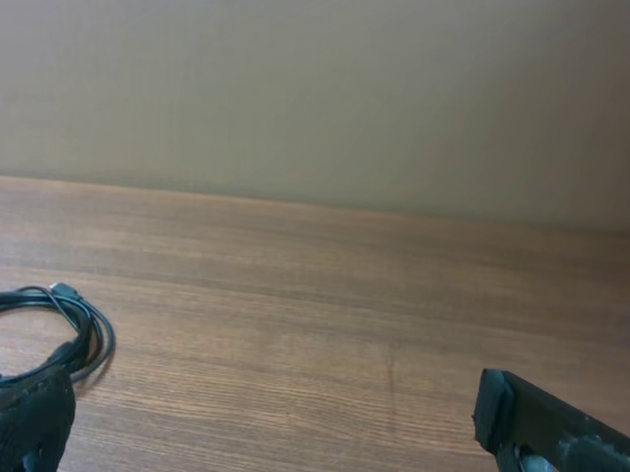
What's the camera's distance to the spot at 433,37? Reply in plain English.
In camera coordinates, the spot at 433,37 has a depth of 534 mm.
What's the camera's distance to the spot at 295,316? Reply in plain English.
In camera coordinates, the spot at 295,316 has a depth of 396 mm.
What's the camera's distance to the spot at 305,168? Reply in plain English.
In camera coordinates, the spot at 305,168 has a depth of 617 mm.
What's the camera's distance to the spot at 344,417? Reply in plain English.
In camera coordinates, the spot at 344,417 has a depth of 303 mm.
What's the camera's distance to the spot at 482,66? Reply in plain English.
In camera coordinates, the spot at 482,66 has a depth of 549 mm.
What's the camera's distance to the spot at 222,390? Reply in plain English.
In camera coordinates, the spot at 222,390 has a depth of 310 mm.
